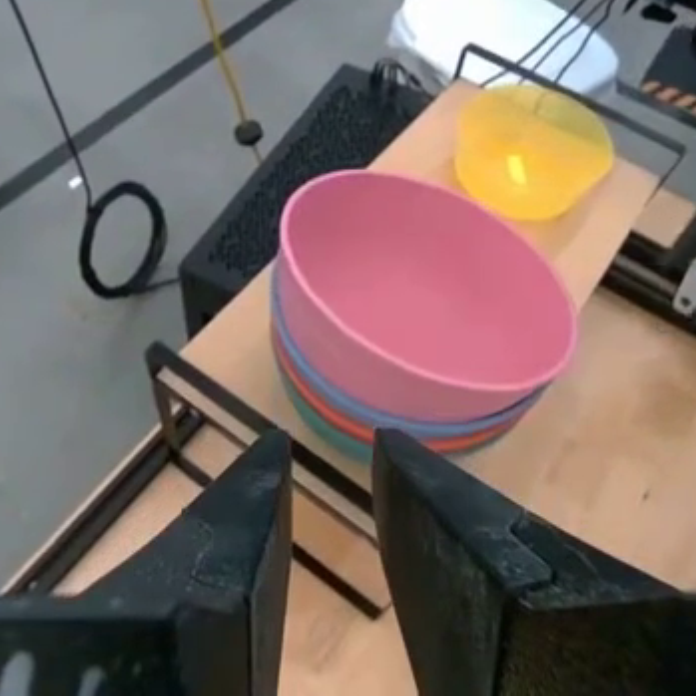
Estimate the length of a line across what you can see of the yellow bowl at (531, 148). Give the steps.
Actual size ≈ 11.8 cm
Edge pixels: (457, 118), (594, 187)
Size in the image = √((594 - 457)² + (187 - 118)²) = 153 px
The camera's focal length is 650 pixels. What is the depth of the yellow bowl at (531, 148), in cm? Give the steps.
Distance = focal length · actual size / size in the image = 650 · 11.8 / 153 = 50.1 cm
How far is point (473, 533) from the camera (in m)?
0.068
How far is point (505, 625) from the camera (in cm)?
5.9
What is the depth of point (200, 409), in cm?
40.4
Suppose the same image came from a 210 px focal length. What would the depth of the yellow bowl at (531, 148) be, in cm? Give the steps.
Distance = focal length · actual size / size in the image = 210 · 11.8 / 153 = 16.2 cm
